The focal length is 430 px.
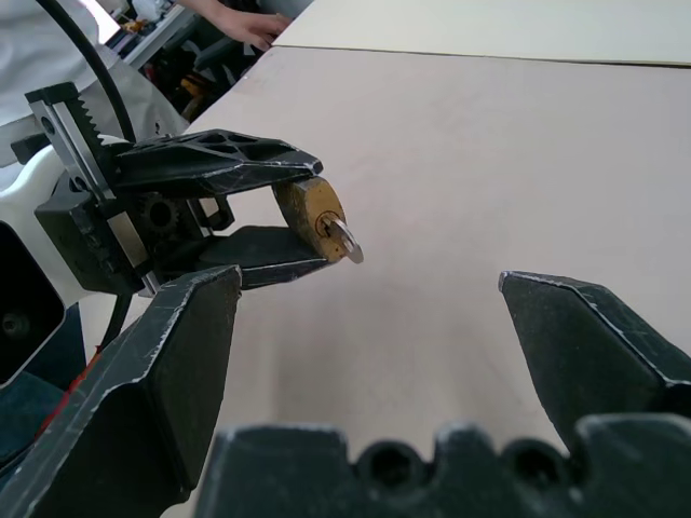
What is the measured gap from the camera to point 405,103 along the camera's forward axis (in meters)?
0.326

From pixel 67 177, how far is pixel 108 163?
1.7cm

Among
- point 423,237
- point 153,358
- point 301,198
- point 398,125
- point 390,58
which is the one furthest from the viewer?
point 390,58

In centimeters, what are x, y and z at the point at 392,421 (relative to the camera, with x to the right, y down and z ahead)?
(2.3, 7.0, 18.1)

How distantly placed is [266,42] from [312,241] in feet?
2.702

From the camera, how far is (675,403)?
0.190 ft

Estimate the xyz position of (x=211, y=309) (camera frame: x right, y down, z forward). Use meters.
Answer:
(-0.025, 0.010, 0.083)

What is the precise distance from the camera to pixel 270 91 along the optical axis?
506 mm

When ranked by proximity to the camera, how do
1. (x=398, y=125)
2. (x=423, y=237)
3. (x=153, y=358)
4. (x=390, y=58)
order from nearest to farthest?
(x=153, y=358)
(x=423, y=237)
(x=398, y=125)
(x=390, y=58)

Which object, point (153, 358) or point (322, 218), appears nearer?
point (153, 358)

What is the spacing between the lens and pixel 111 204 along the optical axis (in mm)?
140

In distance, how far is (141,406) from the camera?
0.059 metres

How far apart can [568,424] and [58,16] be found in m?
0.227

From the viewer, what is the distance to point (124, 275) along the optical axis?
0.143 meters

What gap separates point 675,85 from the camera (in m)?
0.204

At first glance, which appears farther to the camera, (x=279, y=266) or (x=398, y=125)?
(x=398, y=125)

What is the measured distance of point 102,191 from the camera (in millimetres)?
141

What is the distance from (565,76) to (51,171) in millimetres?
267

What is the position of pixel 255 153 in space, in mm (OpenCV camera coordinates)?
(-26, -32, 131)

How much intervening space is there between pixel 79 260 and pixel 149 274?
0.91 inches

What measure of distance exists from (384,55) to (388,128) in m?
0.116

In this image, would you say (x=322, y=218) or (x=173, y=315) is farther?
(x=322, y=218)

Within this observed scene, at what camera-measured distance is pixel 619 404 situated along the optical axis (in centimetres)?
6.5
